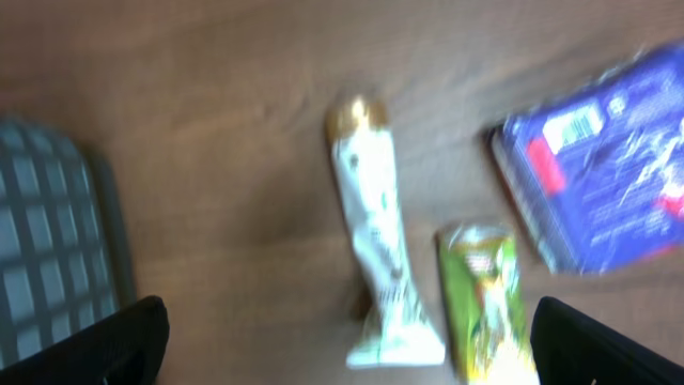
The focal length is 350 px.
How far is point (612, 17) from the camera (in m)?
0.277
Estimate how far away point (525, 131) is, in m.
0.236
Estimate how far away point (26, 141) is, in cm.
23.2
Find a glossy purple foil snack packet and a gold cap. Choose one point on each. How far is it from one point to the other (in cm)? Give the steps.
Glossy purple foil snack packet: at (590, 150), depth ≈ 22.7 cm
Gold cap: at (359, 116), depth ≈ 25.3 cm
Gap in the image plane ≈ 15.4 cm
Depth gap = 25.3 - 22.7 = 2.6 cm
Straight-line distance = √(gap in the image plane² + depth gap²) = √(15.4² + 2.6²) = 15.6 cm
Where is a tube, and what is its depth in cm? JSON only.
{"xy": [400, 342], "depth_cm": 25.6}
